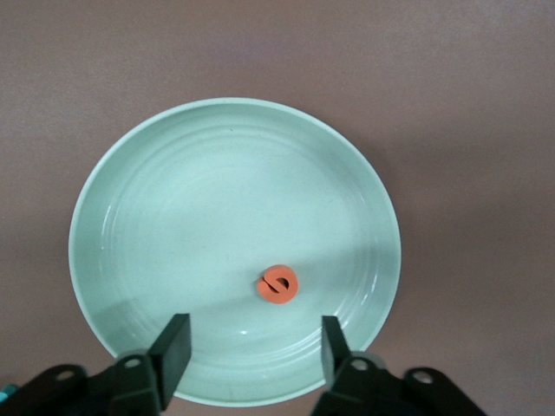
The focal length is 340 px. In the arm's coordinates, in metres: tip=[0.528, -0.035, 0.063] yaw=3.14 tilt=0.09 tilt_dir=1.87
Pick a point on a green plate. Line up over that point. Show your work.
Green plate: pixel (217, 191)
Spot straight below the gripper: (259, 280)
Error right in the image: about -0.026 m
Error up in the image: about 0.060 m
Image right, in the arm's axes = (cos(yaw), sin(yaw)) = (cos(3.14), sin(3.14)) = (-1.000, 0.002)
Image up, in the arm's axes = (-sin(yaw), cos(yaw)) = (-0.002, -1.000)
Move = error right * image right + error up * image up = -0.026 * (-1.000, 0.002) + 0.060 * (-0.002, -1.000) = (0.026, -0.060) m
Target = tip + move = (0.528, -0.035) + (0.026, -0.060) = (0.554, -0.095) m
Length of the move = sqrt(0.026^2 + (-0.060)^2) = 0.065 m
Lined up to begin with (within 0.02 m)? 0.065 >= 0.02, so no
